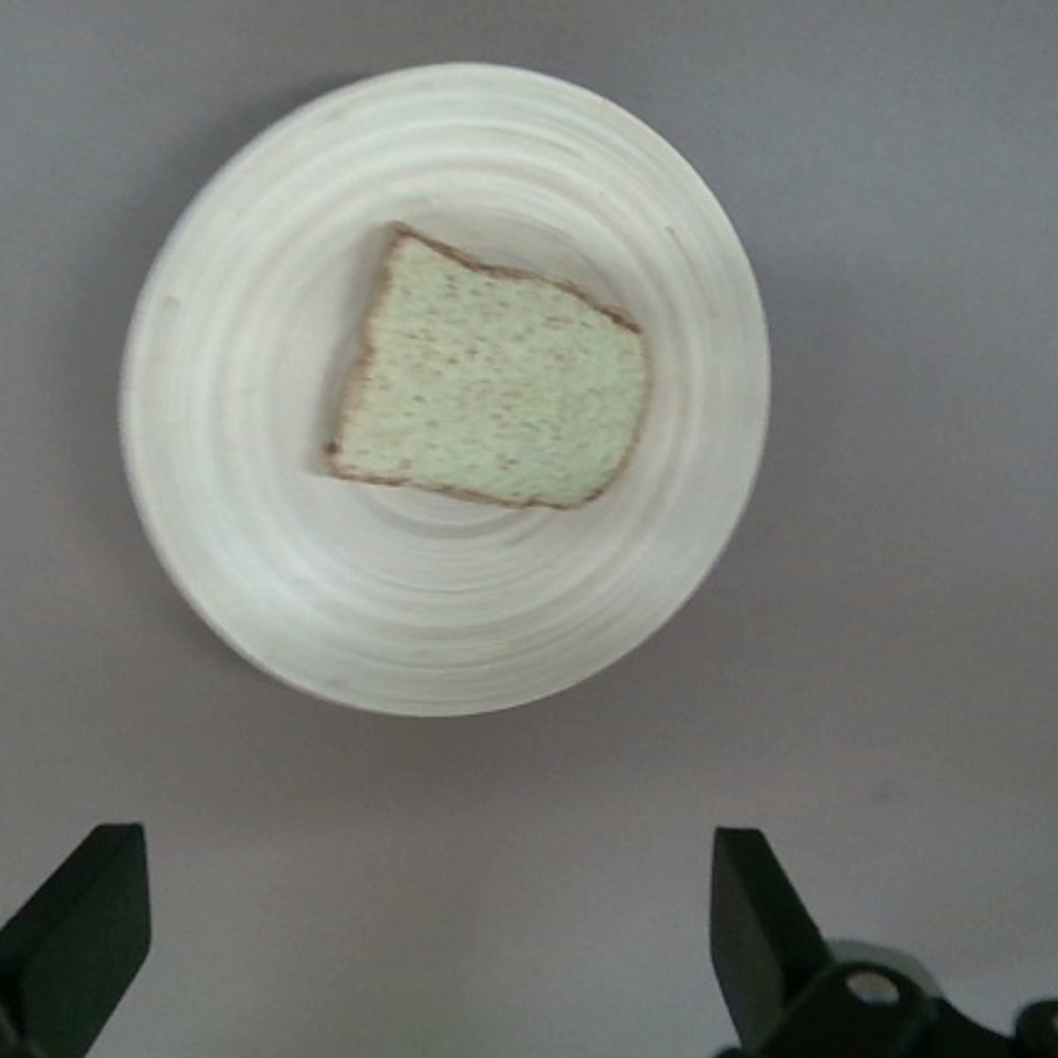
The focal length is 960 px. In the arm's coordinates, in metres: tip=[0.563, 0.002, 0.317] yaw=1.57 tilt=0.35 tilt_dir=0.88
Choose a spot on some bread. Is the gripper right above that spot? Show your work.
Bread: at (495, 389)
Spot straight below the gripper: (288, 466)
Gap right in the picture ≈ 0.098 m
Gap up in the picture ≈ 0.032 m
Picture right, in the arm's axes = (cos(yaw), sin(yaw)) = (cos(1.57), sin(1.57)) = (0.001, 1.000)
Picture up, in the arm's axes = (-sin(yaw), cos(yaw)) = (-1.000, 0.001)
Move = gap right × picture right + gap up × picture up = 0.098 × (0.001, 1.000) + 0.032 × (-1.000, 0.001) = (-0.032, 0.098) m
Goal = tip + move = (0.563, 0.002) + (-0.032, 0.098) = (0.531, 0.100) m
Distance to move = √((-0.032)² + 0.098²) = 0.103 m
Lined up (within 0.02 m)? 0.103 ≥ 0.02, so no
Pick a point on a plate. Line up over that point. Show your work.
Plate: at (391, 599)
Spot straight below the gripper: (288, 466)
Gap right in the picture ≈ 0.045 m
Gap up in the picture ≈ -0.073 m
Picture right, in the arm's axes = (cos(yaw), sin(yaw)) = (cos(1.57), sin(1.57)) = (0.001, 1.000)
Picture up, in the arm's axes = (-sin(yaw), cos(yaw)) = (-1.000, 0.001)
Move = gap right × picture right + gap up × picture up = 0.045 × (0.001, 1.000) + (-0.073) × (-1.000, 0.001) = (0.073, 0.045) m
Goal = tip + move = (0.563, 0.002) + (0.073, 0.045) = (0.636, 0.047) m
Distance to move = √(0.073² + 0.045²) = 0.086 m
Lined up before moving (within 0.02 m)? 0.086 ≥ 0.02, so no
